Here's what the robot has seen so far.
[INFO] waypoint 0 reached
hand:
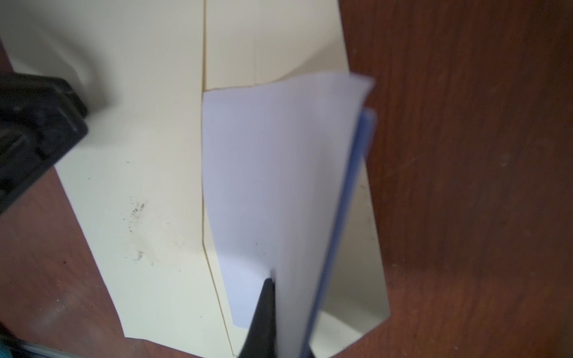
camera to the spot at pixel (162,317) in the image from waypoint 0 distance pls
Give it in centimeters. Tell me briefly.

14.3 centimetres.

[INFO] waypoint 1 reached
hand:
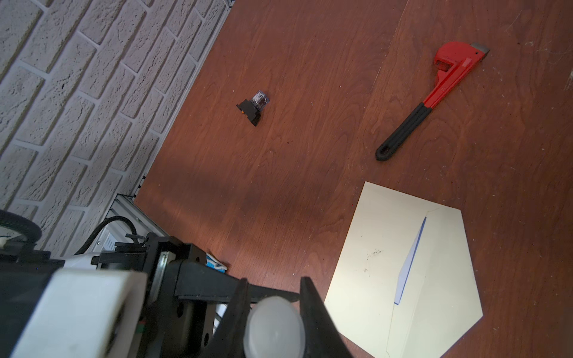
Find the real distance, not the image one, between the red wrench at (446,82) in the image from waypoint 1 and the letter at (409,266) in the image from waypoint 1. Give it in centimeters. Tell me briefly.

That's roughly 27.8 centimetres.

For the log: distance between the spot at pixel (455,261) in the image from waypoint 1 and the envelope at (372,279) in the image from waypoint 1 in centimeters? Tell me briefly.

Approximately 11.0 centimetres.

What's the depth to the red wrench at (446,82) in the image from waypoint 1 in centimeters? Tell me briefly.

32.3 centimetres from the camera.

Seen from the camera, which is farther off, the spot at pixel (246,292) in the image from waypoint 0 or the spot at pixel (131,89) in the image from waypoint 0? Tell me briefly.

Farther: the spot at pixel (246,292) in the image from waypoint 0

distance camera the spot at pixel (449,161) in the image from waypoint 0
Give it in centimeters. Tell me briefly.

Around 6.6 centimetres.

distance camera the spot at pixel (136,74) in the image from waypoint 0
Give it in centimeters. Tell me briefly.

It's roughly 7.7 centimetres from the lens.

